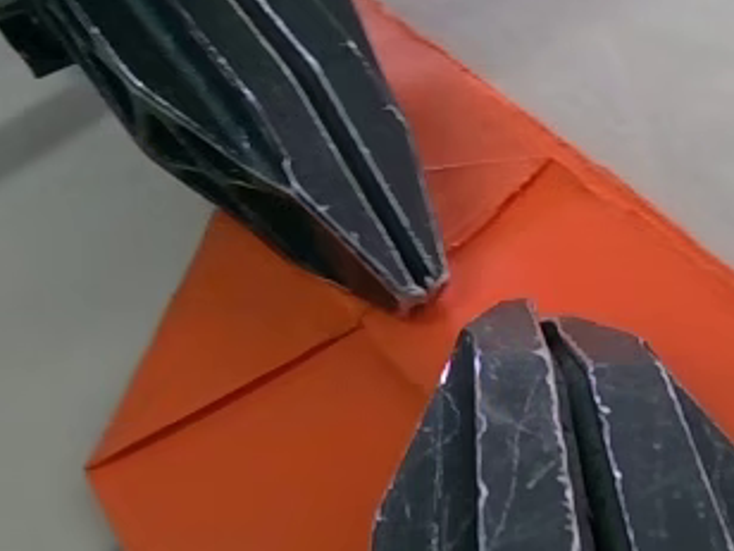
(1) I want the one farther from the camera, the spot at pixel column 558, row 497 or the spot at pixel column 175, row 337. Tell me briefly.
Solution: Farther: the spot at pixel column 175, row 337
(2) Camera-to-spot at pixel column 527, row 103 range? Answer in a sentence.
Solution: The spot at pixel column 527, row 103 sits about 14.1 cm away.
(3) What's the depth to the spot at pixel column 408, row 211? Tell me briefly.
Solution: Approximately 11.2 cm.
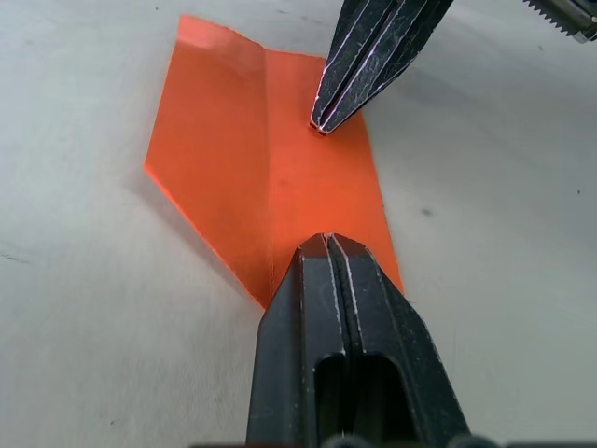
(4) I want the one farther from the camera, the spot at pixel column 366, row 161 or the spot at pixel column 161, row 152. Tell me briefly.
Solution: Farther: the spot at pixel column 366, row 161
(5) Camera-to-spot at pixel column 378, row 175 range? Answer in a sentence.
Solution: The spot at pixel column 378, row 175 sits about 12.6 cm away.
(6) What's the depth to the spot at pixel column 258, row 200? Tell me briefly.
Solution: Approximately 10.3 cm.
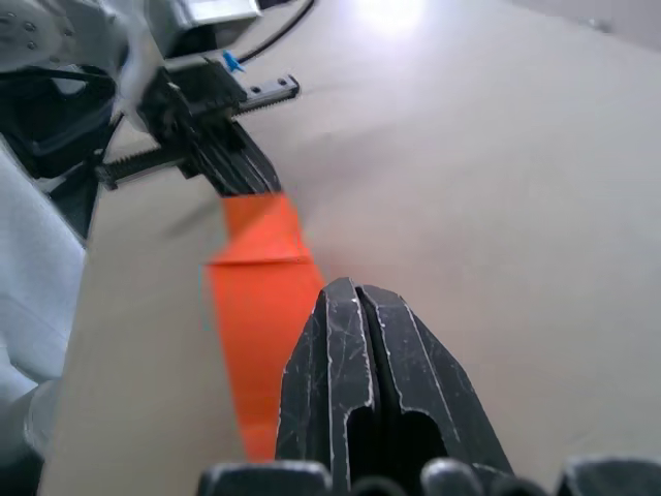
(7) I want the one farther from the camera, the spot at pixel column 287, row 398 or the spot at pixel column 101, row 244. Tell me briefly.
Solution: Farther: the spot at pixel column 101, row 244
(8) Camera-to-spot at pixel column 171, row 160 range? Answer in a sentence.
Solution: The spot at pixel column 171, row 160 sits about 21.6 cm away.
(9) What's the depth to the spot at pixel column 419, row 406? Tell me briefly.
Solution: Approximately 6.0 cm.
